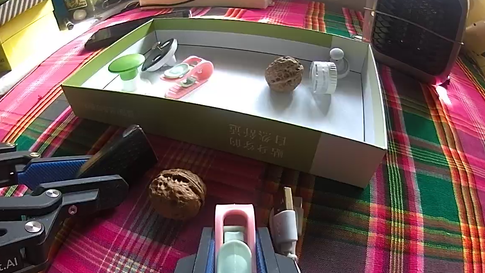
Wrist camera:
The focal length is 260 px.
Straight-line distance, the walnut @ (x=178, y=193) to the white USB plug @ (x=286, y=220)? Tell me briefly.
About 52 millimeters apart.

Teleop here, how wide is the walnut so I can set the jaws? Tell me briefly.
roughly 29 millimeters

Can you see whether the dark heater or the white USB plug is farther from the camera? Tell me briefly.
The dark heater, by depth.

